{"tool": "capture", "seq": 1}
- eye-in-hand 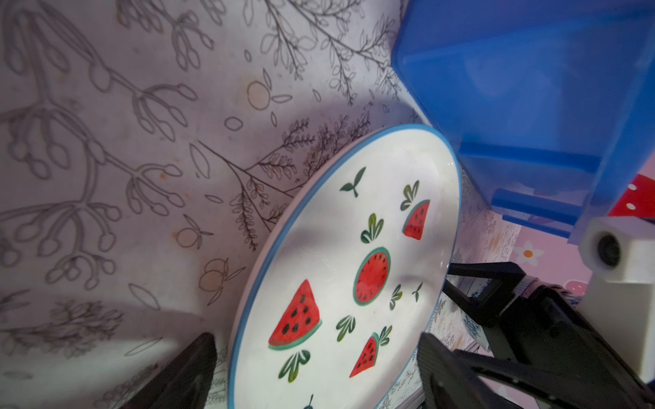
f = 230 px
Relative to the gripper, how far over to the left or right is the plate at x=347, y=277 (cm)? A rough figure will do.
2 right
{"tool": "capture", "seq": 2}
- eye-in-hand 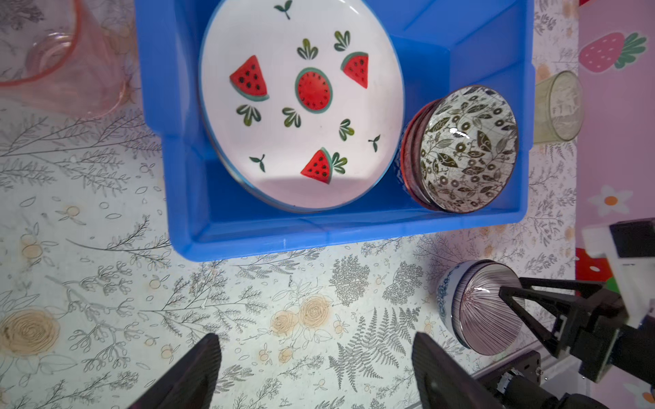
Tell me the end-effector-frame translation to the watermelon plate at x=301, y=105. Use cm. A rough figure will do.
1 left, 8 up, 19 forward
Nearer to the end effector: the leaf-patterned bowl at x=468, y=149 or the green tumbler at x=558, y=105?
leaf-patterned bowl
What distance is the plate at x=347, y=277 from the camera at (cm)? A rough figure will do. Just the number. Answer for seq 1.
14
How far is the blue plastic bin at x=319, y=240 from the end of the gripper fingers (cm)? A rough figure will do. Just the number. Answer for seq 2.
9
